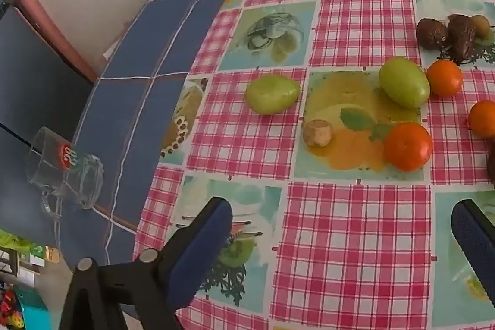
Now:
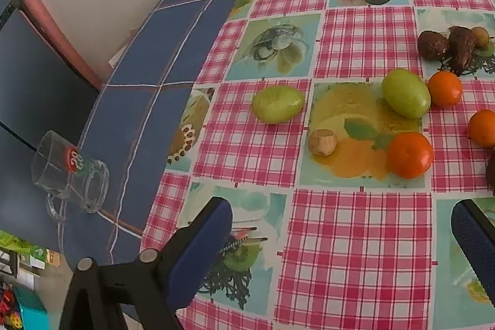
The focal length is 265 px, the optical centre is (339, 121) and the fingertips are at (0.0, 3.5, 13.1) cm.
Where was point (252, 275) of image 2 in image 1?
[246, 271]
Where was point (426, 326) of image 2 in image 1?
[425, 323]
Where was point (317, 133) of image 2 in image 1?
[312, 124]
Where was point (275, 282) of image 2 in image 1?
[270, 278]
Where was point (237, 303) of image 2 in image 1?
[233, 300]
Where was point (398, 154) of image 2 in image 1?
[396, 146]
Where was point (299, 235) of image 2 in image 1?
[294, 229]
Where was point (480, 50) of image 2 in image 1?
[480, 39]
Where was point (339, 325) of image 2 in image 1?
[337, 322]
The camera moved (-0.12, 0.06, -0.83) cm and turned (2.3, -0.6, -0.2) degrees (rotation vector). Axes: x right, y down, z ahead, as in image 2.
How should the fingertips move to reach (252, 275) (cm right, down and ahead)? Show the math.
Match in image 1: (246, 271)
Lens distortion: too large to triangulate
Depth by eye ≈ 19.5 cm
Right of the camera ≈ -7.7 cm
Down from the camera ≈ 13.5 cm
From the fingertips = (right, down, depth) − fingertips = (-7.7, 13.5, 19.5) − (0.0, 3.5, 13.1) = (-7.7, 10.0, 6.4) cm
Is that point where the fingertips would close? no
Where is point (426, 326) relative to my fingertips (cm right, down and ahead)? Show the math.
Match in image 1: (425, 323)
Lens distortion: too large to triangulate
Depth by eye ≈ 15.6 cm
Right of the camera ≈ 6.9 cm
Down from the camera ≈ 16.3 cm
From the fingertips = (right, down, depth) − fingertips = (6.9, 16.3, 15.6) − (0.0, 3.5, 13.1) = (6.9, 12.8, 2.5) cm
Is that point where the fingertips would close? no
